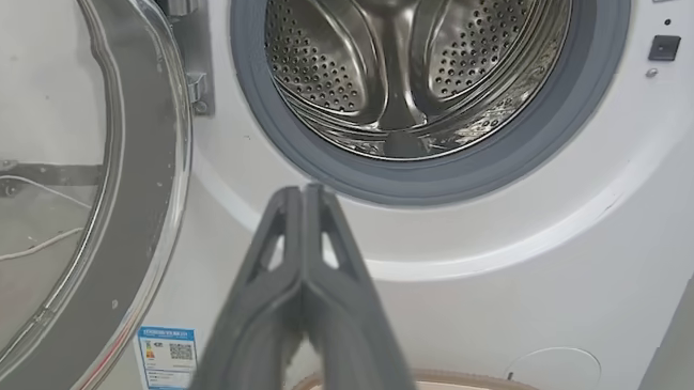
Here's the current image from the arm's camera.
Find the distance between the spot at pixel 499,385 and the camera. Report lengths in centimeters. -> 56.4
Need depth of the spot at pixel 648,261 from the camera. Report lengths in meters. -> 0.560
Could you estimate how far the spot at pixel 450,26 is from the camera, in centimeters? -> 82.9
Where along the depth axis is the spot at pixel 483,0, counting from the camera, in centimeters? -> 80.9
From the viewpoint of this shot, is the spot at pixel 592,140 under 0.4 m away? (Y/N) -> N
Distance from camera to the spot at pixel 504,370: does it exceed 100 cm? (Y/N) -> N
